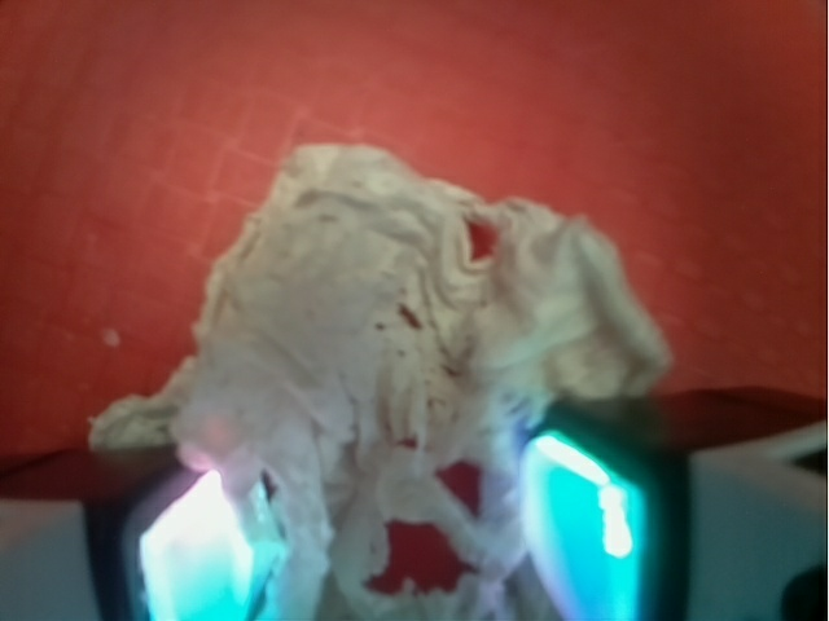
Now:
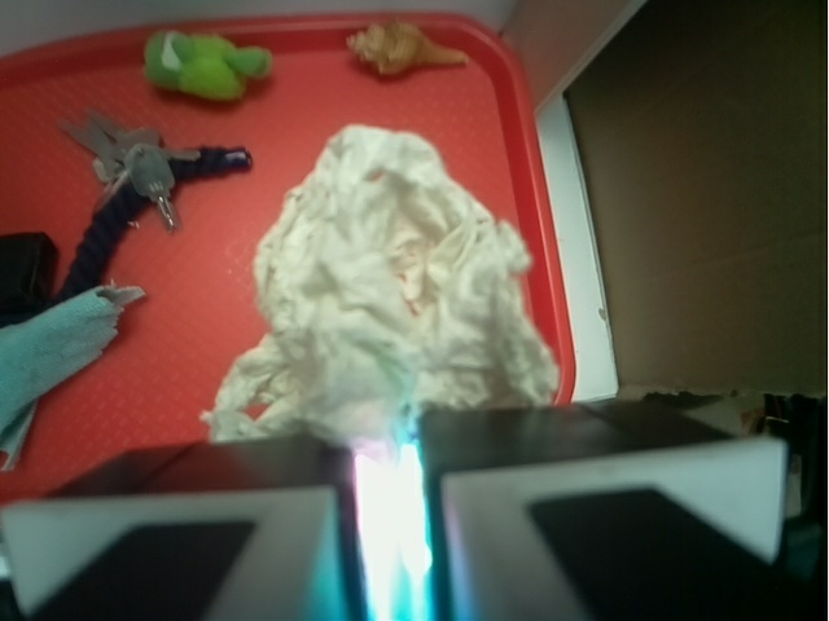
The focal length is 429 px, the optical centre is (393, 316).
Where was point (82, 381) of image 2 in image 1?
out of view
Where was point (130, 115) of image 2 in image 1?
out of view
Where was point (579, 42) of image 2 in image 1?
out of view
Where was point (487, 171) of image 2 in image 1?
out of view
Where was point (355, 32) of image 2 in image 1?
out of view
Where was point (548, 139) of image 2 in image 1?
out of view
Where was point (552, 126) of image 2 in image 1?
out of view
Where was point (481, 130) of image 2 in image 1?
out of view
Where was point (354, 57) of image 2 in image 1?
out of view
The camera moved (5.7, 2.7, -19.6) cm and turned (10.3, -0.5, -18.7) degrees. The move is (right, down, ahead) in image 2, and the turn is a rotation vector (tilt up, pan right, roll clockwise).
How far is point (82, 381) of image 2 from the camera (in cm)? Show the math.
In image 1: out of view, so can't triangulate
Estimated depth ~ 26.3 cm
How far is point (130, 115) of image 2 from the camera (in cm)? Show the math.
In image 1: out of view, so can't triangulate
Estimated depth ~ 28.0 cm
